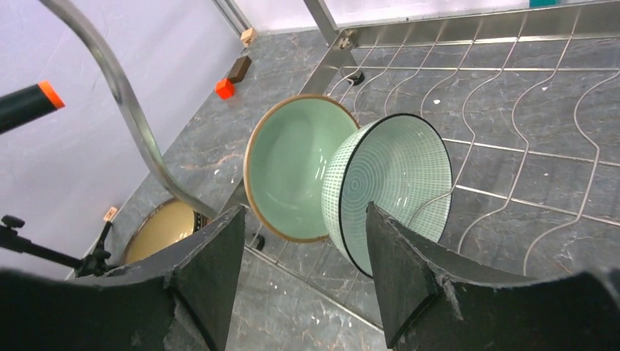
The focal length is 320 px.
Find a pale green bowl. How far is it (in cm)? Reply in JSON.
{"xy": [300, 133], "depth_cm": 27.2}
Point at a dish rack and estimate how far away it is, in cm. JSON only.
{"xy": [504, 76], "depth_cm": 32.8}
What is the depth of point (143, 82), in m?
0.622
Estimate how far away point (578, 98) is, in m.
0.279
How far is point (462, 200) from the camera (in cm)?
28.0
